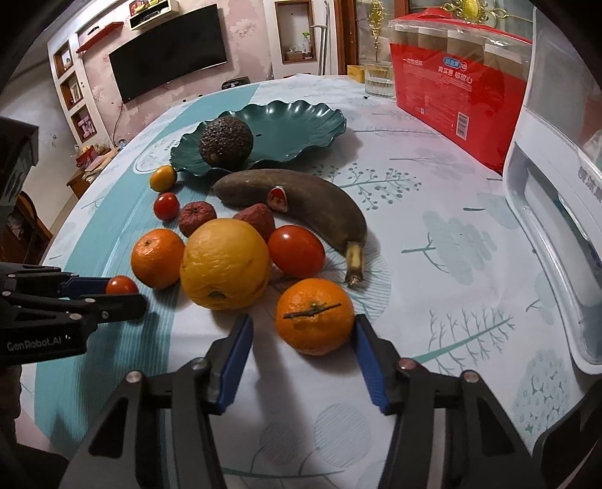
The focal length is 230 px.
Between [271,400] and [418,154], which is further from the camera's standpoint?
[418,154]

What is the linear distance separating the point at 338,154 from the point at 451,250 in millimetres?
166

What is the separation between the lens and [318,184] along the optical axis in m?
0.16

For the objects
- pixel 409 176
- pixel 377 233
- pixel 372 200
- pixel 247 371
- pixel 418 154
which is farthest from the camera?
pixel 418 154

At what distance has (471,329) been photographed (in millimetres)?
115

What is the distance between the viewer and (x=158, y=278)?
0.14 metres

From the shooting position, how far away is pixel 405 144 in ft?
0.86

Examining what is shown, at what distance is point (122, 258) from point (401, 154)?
0.33m

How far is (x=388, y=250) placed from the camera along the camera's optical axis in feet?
0.52

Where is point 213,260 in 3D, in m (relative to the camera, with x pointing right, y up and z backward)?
(-0.044, -0.001, -0.109)

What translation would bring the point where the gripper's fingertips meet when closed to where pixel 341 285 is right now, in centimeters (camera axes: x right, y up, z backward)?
(2.4, 2.0, -1.6)

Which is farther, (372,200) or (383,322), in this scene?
(372,200)

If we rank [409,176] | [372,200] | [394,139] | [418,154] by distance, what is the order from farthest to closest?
[394,139]
[418,154]
[409,176]
[372,200]

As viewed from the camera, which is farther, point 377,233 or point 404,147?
point 404,147

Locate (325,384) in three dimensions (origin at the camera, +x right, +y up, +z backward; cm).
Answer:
(1.2, -6.7, -11.0)

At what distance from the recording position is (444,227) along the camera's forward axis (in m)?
0.17

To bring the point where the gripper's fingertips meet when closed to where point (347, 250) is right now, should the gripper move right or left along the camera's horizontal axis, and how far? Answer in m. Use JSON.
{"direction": "right", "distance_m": 0.028}

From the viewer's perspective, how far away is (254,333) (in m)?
0.13

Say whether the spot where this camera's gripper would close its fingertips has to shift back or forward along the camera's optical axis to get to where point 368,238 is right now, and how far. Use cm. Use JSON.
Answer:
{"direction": "forward", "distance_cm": 3.8}

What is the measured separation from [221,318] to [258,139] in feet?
0.81

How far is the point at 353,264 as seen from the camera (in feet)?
0.46

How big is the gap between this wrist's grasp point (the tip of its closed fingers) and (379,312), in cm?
4.6

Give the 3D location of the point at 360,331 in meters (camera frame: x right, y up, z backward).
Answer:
(0.027, -0.034, -0.102)

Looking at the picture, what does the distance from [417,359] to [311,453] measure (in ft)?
0.26

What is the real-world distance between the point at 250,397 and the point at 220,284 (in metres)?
0.06

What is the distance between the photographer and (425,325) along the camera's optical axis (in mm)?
122

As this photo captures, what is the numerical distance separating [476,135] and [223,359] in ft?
1.23
